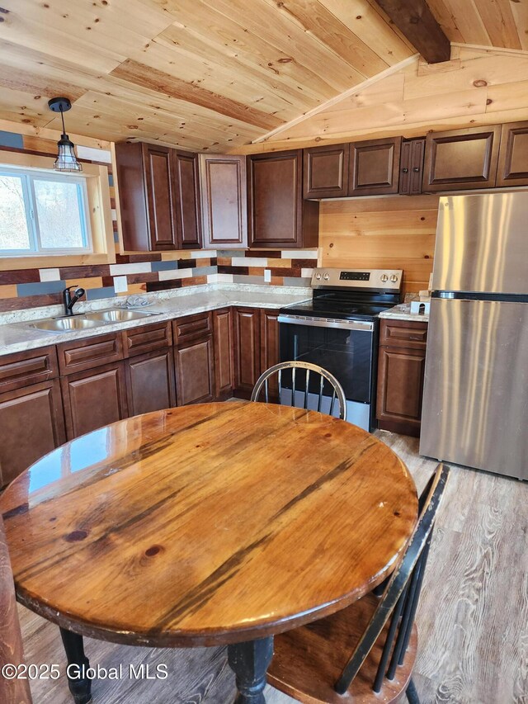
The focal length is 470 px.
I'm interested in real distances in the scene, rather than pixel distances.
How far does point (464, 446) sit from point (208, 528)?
2282 mm

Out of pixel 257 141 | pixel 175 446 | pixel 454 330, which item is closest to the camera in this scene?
pixel 175 446

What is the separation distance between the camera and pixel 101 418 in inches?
115

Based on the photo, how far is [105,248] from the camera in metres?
3.44

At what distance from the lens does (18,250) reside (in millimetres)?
2936

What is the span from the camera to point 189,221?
3.77m

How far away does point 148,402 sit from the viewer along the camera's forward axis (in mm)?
3275

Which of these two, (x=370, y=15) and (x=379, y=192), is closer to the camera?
(x=370, y=15)

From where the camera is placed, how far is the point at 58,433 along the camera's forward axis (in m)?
2.67

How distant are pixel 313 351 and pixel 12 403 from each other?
6.62 feet

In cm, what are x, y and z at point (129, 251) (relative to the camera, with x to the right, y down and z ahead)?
(-101, -76, 353)

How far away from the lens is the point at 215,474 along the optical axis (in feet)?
4.32

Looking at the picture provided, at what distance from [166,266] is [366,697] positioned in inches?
139

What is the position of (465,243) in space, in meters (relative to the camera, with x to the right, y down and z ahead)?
(1.13, -0.61, 2.63)

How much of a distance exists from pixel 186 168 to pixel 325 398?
2.09m

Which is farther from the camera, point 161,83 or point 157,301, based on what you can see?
point 157,301

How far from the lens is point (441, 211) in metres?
2.68

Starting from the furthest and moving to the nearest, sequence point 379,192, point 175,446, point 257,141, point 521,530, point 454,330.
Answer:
1. point 257,141
2. point 379,192
3. point 454,330
4. point 521,530
5. point 175,446

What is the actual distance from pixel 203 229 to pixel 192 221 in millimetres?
137

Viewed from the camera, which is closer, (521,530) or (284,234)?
(521,530)

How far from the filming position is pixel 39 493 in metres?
1.21

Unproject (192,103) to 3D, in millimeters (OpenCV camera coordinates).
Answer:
(-472, -1643, 3098)

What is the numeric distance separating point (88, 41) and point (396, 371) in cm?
259
